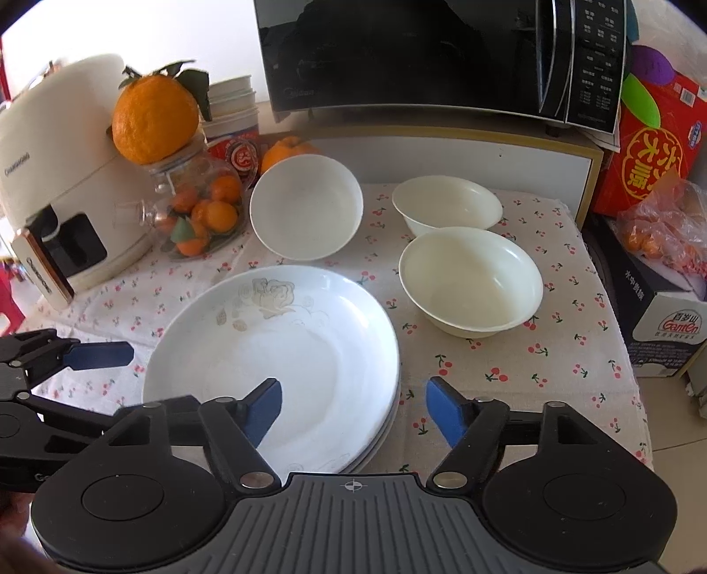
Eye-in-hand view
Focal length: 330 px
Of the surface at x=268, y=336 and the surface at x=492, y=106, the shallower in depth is the surface at x=268, y=336.
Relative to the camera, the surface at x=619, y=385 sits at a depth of 19.8 cm.
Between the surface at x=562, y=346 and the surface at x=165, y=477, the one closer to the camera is the surface at x=165, y=477.
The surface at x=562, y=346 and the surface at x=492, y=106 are 28.3 cm apart.
